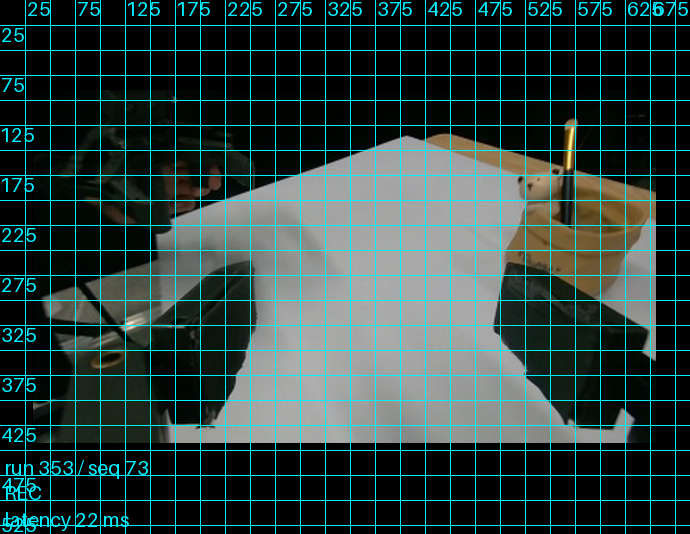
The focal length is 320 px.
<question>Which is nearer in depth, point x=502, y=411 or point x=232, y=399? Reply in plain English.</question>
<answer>Measured from the camera, the closer of point x=502, y=411 and point x=232, y=399 is point x=502, y=411.</answer>
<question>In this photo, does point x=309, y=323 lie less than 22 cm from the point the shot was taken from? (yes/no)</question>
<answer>no</answer>
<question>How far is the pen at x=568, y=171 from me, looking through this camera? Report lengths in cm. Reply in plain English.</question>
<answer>The pen at x=568, y=171 appears at a camera distance of 26.6 cm.</answer>
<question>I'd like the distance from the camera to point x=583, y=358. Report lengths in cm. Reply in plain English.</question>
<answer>Point x=583, y=358 appears at a camera distance of 6.5 cm.</answer>
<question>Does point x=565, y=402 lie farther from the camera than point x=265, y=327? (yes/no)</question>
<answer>no</answer>
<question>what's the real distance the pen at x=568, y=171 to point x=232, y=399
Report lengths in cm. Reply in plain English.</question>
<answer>distance from the pen at x=568, y=171 to point x=232, y=399 is roughly 33.6 cm</answer>
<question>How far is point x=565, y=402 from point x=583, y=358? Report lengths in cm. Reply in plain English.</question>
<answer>The direct distance between point x=565, y=402 and point x=583, y=358 works out to 1.2 cm.</answer>
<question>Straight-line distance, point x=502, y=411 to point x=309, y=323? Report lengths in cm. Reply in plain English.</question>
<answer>Point x=309, y=323 lies at a distance from point x=502, y=411 of about 17.3 cm.</answer>
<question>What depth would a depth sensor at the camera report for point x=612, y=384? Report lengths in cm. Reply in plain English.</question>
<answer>From where the picture was taken, point x=612, y=384 is about 6.4 cm away.</answer>
